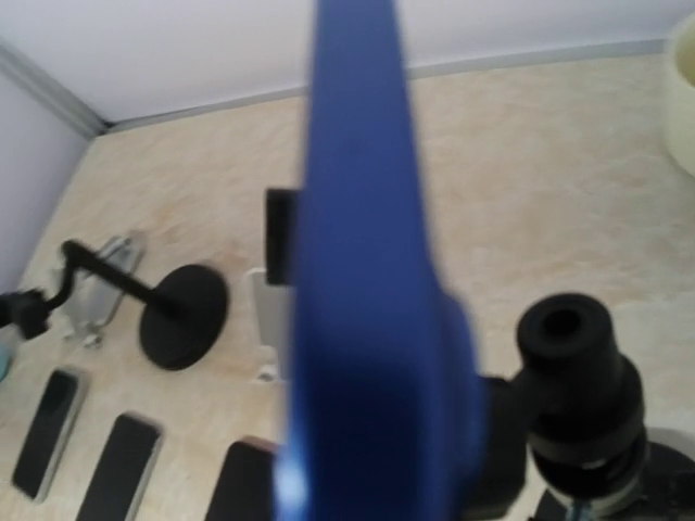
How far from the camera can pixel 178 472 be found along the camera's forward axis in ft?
1.515

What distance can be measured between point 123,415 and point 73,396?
0.303ft

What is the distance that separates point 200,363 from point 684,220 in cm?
42.5

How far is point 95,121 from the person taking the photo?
908 millimetres

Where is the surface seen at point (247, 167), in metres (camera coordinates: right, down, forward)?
(-0.108, -0.106, 0.619)

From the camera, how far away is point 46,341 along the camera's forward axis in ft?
2.193

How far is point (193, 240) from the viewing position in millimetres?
604

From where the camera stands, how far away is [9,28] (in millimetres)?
725

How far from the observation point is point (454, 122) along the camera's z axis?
0.496m

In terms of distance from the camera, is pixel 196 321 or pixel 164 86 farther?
pixel 164 86

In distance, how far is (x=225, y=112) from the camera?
70.3 centimetres

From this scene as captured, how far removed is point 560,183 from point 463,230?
0.280ft

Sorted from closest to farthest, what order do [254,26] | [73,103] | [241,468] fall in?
[241,468] → [254,26] → [73,103]

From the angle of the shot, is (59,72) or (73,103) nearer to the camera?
(59,72)

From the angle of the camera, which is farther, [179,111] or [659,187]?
[179,111]

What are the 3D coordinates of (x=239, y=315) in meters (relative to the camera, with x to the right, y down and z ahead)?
(-0.097, 0.051, 0.515)

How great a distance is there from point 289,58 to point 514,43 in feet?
0.866

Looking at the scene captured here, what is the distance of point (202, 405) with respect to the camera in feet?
1.592

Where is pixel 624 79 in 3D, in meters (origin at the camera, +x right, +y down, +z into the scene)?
(0.239, -0.153, 0.425)

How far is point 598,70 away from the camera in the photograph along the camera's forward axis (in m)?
0.442

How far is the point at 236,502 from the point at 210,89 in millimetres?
547

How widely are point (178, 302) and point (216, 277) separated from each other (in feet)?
0.150

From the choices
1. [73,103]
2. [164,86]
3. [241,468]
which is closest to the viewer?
[241,468]
